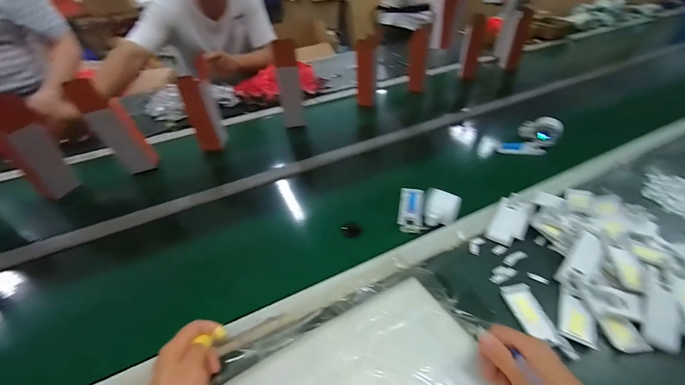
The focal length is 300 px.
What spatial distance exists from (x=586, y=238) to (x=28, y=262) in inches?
38.42

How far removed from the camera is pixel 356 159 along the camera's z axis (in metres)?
0.86

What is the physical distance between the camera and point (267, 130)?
0.86 meters

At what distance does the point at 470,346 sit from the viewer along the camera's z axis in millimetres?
393

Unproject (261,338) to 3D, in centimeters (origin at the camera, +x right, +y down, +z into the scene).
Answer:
(-11.3, 20.3, 41.6)

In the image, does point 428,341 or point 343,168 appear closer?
point 428,341

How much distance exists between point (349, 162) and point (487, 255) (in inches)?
18.18

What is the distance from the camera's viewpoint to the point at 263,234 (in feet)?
2.63

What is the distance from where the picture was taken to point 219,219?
756 mm

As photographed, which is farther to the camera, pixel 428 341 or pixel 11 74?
pixel 11 74

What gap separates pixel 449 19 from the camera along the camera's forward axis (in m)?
1.18

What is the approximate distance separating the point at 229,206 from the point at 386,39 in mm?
1185

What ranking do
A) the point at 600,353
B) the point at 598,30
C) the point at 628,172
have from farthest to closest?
the point at 598,30
the point at 628,172
the point at 600,353

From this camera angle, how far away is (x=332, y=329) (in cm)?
42.4

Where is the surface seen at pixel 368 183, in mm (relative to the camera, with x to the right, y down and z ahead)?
(73, -26, 853)

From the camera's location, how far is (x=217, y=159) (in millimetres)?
813

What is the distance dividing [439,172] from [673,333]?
1.698 ft

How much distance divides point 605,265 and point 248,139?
0.81m

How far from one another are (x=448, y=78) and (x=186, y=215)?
102.0 cm

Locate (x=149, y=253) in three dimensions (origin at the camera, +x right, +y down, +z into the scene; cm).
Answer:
(-42.4, 13.3, 65.8)

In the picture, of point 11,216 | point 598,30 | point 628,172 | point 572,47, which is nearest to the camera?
point 628,172

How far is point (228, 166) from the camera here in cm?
82.3

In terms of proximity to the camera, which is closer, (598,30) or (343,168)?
(343,168)
